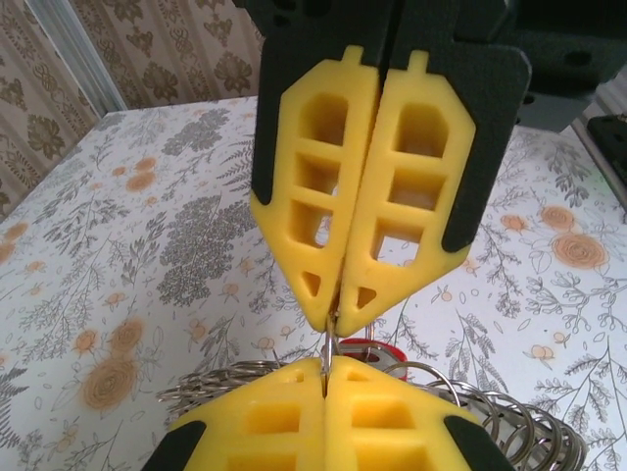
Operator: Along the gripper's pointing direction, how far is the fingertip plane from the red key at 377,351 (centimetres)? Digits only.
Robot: 14.3
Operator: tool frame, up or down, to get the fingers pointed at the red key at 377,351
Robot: down
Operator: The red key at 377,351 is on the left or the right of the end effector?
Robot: right
